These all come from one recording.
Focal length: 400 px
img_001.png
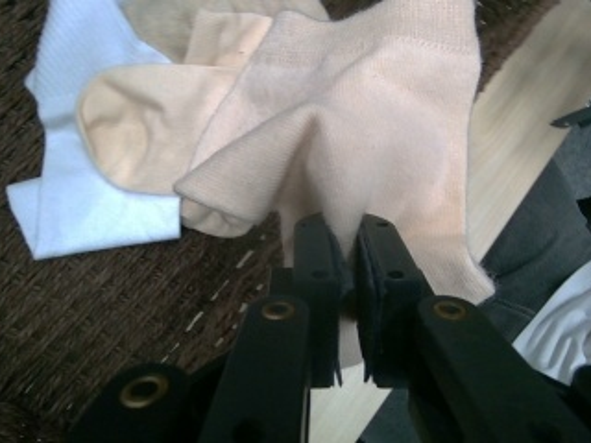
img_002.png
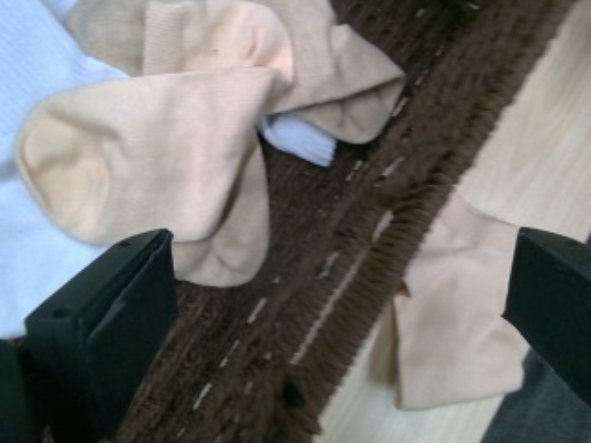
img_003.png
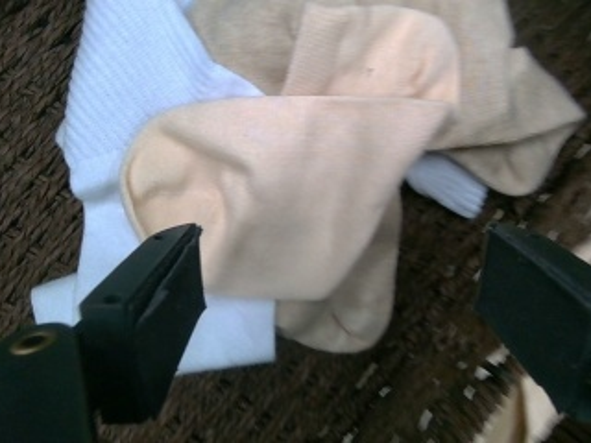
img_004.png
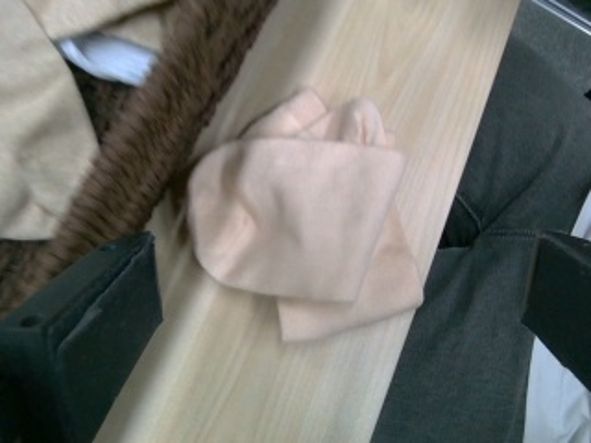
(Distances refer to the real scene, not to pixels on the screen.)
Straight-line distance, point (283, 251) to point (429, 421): eight inches.
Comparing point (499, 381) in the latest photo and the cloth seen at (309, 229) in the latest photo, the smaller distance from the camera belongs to the cloth seen at (309, 229) in the latest photo.
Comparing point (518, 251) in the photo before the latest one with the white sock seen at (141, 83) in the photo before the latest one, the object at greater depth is the white sock seen at (141, 83) in the photo before the latest one.
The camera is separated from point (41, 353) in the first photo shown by ten inches.
